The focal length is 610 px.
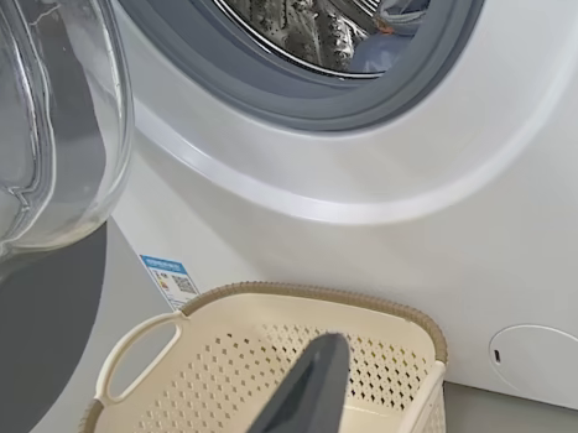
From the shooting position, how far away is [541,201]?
39.3 cm

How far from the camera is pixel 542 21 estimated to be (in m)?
0.339

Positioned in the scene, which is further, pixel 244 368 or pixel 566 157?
pixel 244 368

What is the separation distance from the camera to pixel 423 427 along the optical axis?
17.60 inches

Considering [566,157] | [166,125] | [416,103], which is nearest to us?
[566,157]

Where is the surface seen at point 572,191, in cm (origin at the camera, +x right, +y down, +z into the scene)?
(18.3, -1.8, 37.4)

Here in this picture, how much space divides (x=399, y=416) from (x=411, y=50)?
361 mm

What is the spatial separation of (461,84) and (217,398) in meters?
0.415

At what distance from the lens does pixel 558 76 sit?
0.346m

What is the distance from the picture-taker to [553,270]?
42.3cm

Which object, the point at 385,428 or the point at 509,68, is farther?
the point at 385,428

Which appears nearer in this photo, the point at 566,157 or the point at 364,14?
the point at 566,157

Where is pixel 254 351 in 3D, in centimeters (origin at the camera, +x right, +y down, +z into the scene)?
(-3.4, 14.1, 65.8)

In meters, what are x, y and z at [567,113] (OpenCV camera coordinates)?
(0.165, -0.064, 0.345)

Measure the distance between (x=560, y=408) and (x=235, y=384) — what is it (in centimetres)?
33.1

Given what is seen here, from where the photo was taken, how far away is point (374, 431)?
1.956 ft

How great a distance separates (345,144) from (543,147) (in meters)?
0.168

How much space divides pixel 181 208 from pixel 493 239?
0.320 meters

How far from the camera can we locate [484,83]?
38.6cm

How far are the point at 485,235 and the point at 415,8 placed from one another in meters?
0.222

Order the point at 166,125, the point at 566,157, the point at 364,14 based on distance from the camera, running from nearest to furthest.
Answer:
1. the point at 566,157
2. the point at 166,125
3. the point at 364,14

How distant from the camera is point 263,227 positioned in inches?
22.95

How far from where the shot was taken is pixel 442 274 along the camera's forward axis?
1.613ft
